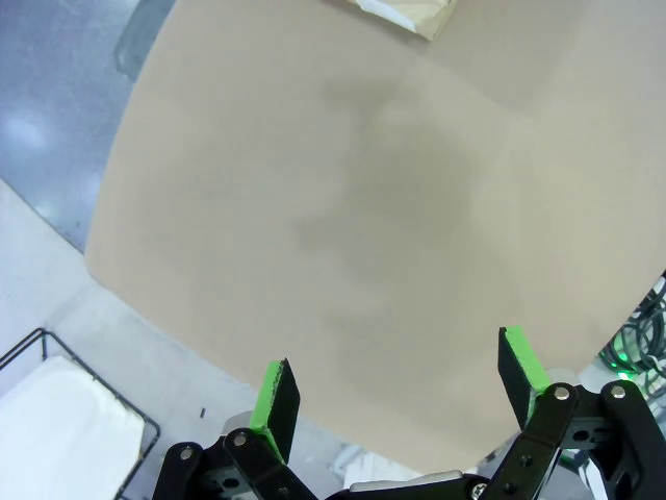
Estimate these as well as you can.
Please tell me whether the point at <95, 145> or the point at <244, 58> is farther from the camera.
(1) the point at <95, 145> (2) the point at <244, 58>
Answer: 1
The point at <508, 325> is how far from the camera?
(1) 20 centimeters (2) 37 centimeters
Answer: 2
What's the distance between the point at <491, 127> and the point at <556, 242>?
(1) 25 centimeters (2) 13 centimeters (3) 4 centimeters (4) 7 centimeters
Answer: 2
